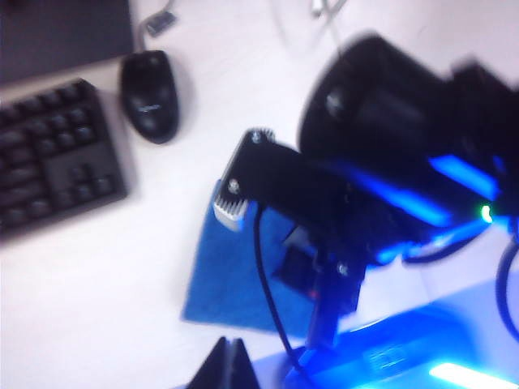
- Is the black mouse at 148,91 narrower than a width of 14cm? Yes or no?
- yes
- Take the keyboard at 60,172 as the reference point: in the frame, is the black mouse at 148,91 up or down from it?
- up
- In relation to the black mouse at 148,91, is the keyboard at 60,172 right or left in the image?
- left
